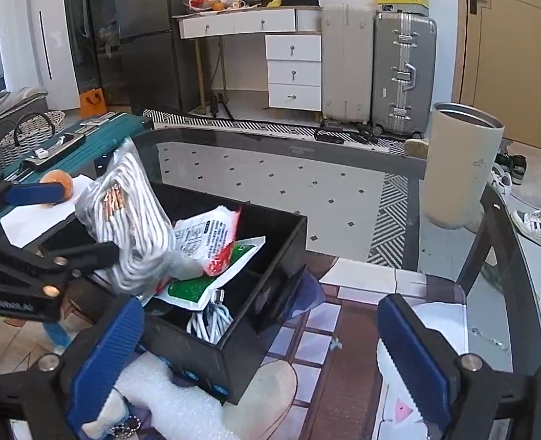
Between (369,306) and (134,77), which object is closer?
(369,306)

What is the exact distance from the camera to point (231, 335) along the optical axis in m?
0.145

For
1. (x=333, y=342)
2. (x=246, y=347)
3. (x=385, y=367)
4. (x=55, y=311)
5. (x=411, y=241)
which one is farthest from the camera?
(x=411, y=241)

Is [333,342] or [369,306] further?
[369,306]

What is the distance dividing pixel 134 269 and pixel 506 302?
321mm

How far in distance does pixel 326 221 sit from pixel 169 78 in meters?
2.121

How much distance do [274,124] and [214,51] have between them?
0.905m

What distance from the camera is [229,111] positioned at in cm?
216.9

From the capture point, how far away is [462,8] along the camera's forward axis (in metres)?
1.450

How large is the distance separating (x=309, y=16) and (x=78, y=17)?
6.967 feet

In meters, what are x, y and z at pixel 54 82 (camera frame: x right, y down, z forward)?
(-2.270, -1.432, 2.507)

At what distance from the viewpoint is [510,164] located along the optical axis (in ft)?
4.085

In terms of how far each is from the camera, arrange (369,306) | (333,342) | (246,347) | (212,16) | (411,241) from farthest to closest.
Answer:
(212,16), (411,241), (369,306), (333,342), (246,347)

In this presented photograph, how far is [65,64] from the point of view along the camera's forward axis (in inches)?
92.07

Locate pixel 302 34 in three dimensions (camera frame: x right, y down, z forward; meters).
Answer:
(0.193, -1.072, 1.596)

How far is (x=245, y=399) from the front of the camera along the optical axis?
18.3 centimetres

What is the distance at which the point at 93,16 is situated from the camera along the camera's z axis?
198.6 cm

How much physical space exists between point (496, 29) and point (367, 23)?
1.042 meters

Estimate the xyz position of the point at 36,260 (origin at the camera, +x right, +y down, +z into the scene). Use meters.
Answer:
(-0.132, 0.025, 0.141)

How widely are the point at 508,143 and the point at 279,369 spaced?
2400mm

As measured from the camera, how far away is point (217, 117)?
213.5cm

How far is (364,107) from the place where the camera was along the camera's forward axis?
1722 mm

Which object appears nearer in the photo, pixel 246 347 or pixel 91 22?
pixel 246 347
